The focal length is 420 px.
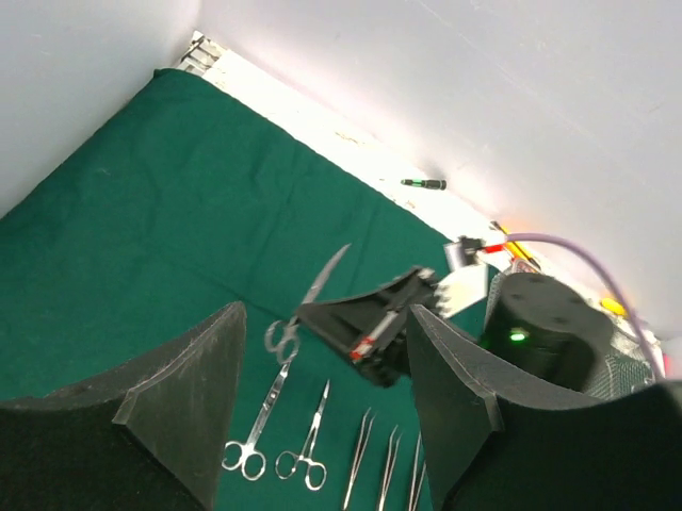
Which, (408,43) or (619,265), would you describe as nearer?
(408,43)

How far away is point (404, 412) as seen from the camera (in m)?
0.560

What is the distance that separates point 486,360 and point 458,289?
277 millimetres

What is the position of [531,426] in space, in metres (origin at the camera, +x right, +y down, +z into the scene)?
(0.023, 0.020, 0.050)

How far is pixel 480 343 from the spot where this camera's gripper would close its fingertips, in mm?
161

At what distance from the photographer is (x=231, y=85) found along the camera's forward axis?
26.38 inches

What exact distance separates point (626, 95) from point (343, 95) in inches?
16.94

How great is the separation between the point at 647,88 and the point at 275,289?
0.586 metres

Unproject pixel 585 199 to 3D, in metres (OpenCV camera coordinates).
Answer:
(0.434, -0.110, 0.745)

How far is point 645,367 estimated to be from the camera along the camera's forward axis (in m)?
0.770

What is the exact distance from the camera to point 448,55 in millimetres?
623

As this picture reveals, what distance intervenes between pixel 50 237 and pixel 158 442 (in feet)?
1.556

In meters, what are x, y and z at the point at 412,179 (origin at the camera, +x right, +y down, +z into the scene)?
(0.126, -0.150, 0.769)

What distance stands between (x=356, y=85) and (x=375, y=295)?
1.541 ft

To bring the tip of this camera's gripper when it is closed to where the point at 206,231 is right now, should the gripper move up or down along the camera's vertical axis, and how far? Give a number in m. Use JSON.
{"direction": "up", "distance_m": 0.057}

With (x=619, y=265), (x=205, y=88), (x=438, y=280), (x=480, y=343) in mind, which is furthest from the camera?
(x=619, y=265)

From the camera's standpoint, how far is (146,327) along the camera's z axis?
1.506 feet

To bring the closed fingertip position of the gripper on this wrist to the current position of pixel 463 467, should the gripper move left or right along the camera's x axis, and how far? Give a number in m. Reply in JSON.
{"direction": "right", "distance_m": 0.029}

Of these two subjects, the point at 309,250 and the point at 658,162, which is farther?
the point at 658,162

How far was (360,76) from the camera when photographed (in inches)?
27.11

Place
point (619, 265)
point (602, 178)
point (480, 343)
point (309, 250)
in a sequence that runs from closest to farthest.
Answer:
point (480, 343), point (309, 250), point (602, 178), point (619, 265)

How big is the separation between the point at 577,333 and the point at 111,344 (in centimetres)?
43.1

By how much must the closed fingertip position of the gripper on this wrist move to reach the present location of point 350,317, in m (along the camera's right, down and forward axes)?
(0.012, 0.031, 0.215)

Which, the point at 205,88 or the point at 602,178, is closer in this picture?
the point at 205,88

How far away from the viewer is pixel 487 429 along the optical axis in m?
0.065

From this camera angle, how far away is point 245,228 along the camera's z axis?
0.568 metres

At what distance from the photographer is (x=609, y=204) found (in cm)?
73.9
